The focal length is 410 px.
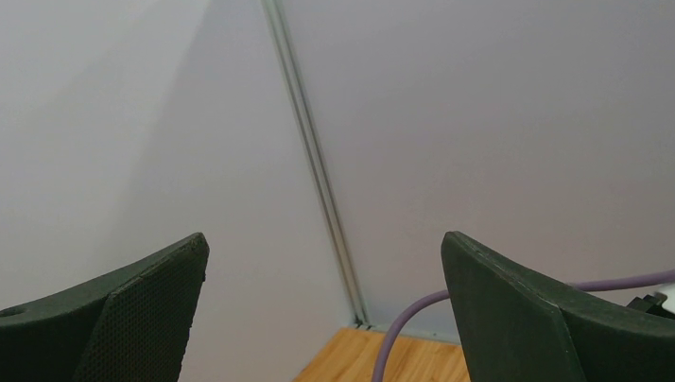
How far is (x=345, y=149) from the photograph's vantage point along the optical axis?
90.3cm

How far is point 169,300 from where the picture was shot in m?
0.112

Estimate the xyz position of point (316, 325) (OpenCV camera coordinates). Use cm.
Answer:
(-4.9, 30.3, 92.3)

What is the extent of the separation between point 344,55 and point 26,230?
0.617 m

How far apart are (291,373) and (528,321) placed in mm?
849

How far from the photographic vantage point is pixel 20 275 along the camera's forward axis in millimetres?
495

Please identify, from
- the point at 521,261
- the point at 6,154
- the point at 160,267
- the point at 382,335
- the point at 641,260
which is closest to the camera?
the point at 160,267

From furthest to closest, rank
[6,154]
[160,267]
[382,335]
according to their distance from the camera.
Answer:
[382,335] > [6,154] > [160,267]

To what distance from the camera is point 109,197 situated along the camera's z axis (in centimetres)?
58.7

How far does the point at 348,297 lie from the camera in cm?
102.4

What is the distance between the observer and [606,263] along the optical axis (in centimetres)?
69.8

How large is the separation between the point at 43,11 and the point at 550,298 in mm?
687

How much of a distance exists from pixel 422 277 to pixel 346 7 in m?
0.587

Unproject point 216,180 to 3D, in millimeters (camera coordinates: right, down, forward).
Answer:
(-222, -20, 737)

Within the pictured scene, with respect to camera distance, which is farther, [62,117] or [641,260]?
[641,260]

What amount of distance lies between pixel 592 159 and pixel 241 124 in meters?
0.615

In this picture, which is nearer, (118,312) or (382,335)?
(118,312)

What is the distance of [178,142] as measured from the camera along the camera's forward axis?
0.682 meters

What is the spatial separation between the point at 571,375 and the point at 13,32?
0.676 m

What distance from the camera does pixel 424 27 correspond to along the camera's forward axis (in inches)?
28.63

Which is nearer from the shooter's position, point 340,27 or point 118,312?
point 118,312

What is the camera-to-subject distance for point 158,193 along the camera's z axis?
64.8 cm

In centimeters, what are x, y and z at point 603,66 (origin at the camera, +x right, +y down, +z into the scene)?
(39.5, -18.5, 60.8)
